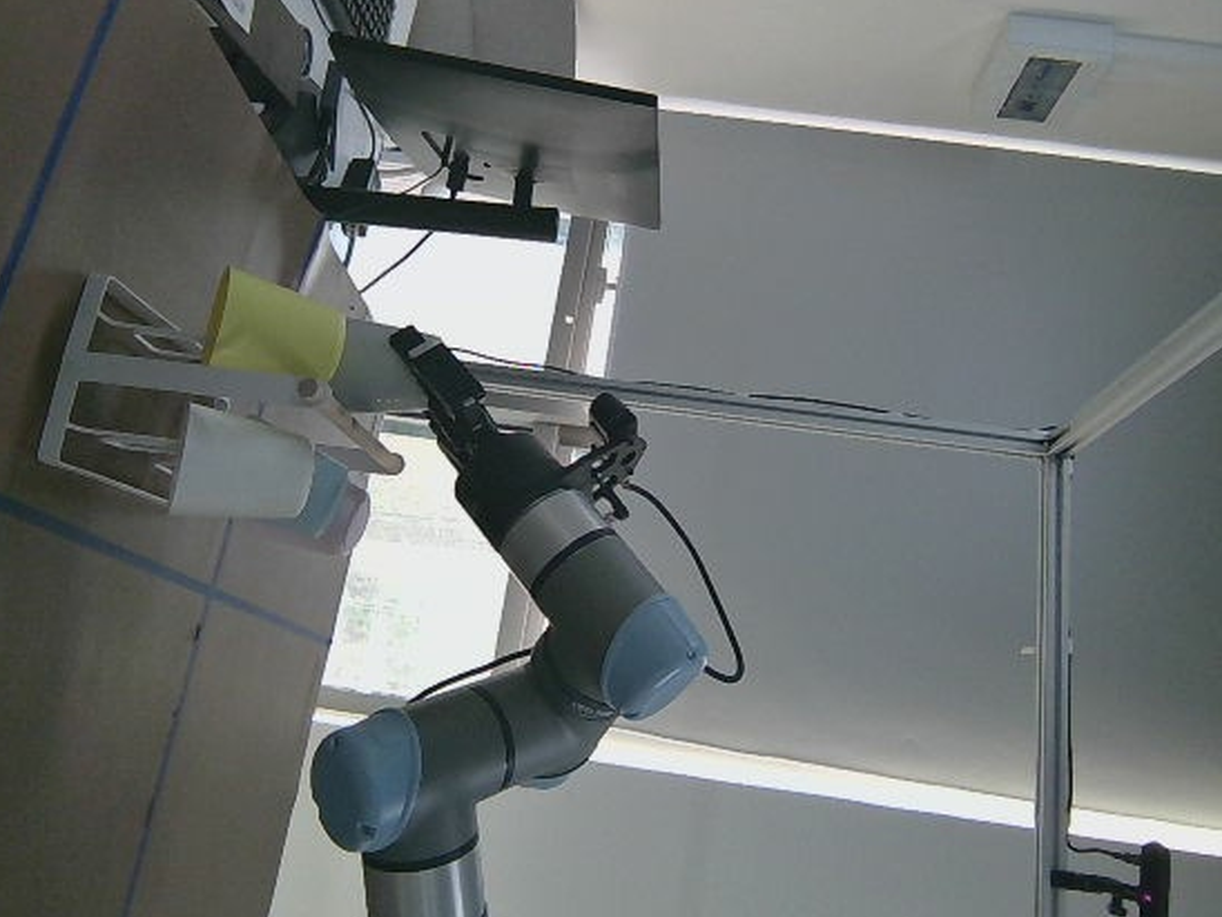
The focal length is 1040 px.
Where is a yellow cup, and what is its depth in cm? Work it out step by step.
Pixel: (266, 329)
Opposite edges: (213, 314), (344, 341)
Span in the image = √((344 - 213)² + (341 - 314)²) = 134 px
True span ≈ 8.7 cm
Distance = focal length · true span / span in the image = 1040 · 8.7 / 134 = 67.5 cm
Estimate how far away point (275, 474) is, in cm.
68.1
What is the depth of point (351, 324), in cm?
76.4
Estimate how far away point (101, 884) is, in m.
0.813
